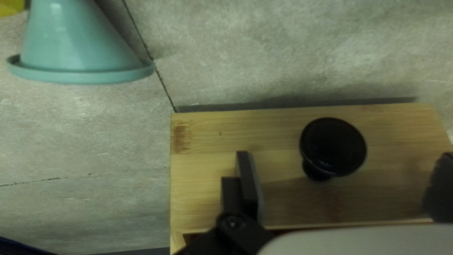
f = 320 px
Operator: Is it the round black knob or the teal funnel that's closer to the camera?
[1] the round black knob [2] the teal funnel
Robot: 2
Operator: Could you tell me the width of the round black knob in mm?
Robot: 32 millimetres.
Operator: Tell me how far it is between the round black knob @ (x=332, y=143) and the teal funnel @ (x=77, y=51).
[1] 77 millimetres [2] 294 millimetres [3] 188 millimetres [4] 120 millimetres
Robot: 4
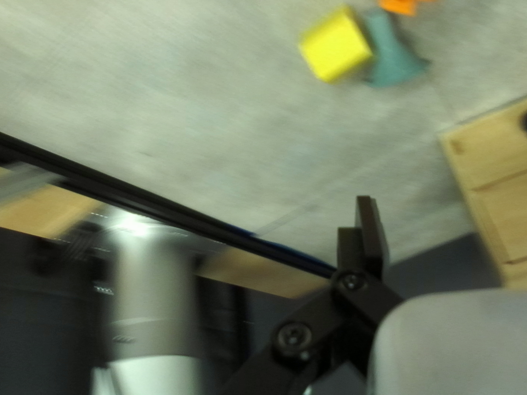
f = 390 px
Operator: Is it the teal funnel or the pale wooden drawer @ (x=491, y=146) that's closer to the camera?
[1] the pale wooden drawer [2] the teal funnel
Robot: 2
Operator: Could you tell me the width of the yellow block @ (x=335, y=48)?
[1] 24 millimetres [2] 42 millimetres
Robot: 2
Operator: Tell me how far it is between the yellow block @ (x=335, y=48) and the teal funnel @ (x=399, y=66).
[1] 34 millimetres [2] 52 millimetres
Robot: 2
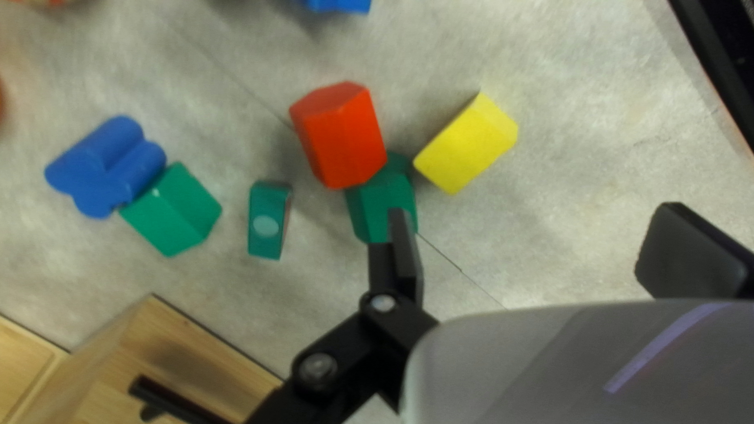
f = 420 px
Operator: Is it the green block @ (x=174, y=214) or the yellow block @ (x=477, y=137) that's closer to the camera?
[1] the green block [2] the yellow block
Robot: 2
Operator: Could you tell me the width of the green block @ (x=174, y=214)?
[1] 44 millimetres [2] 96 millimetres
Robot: 1
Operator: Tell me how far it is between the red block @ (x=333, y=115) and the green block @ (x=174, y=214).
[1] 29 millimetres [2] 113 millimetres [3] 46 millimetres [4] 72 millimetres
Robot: 2
